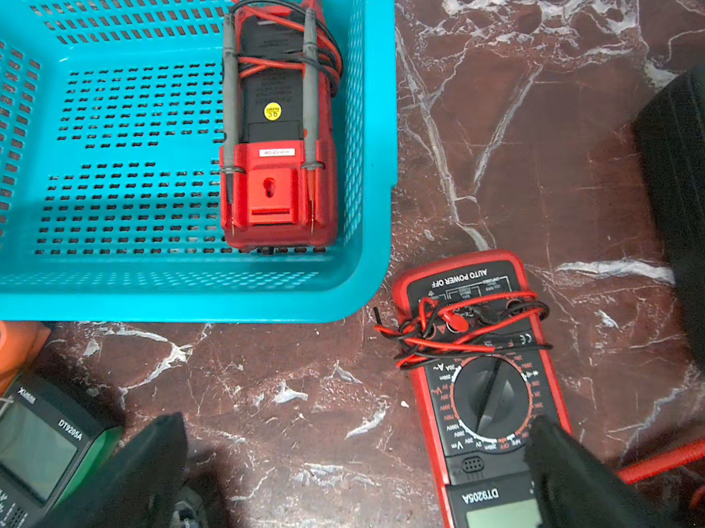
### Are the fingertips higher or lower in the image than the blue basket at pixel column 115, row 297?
lower

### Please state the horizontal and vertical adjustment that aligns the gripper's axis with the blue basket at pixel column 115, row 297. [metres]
0.120 left / 0.020 down

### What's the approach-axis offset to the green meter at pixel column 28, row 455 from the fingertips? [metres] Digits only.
0.090

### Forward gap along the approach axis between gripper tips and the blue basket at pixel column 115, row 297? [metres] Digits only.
0.083

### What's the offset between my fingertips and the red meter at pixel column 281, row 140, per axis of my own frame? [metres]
0.051 left / 0.030 up / 0.187 forward

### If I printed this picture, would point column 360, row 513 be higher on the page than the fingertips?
no

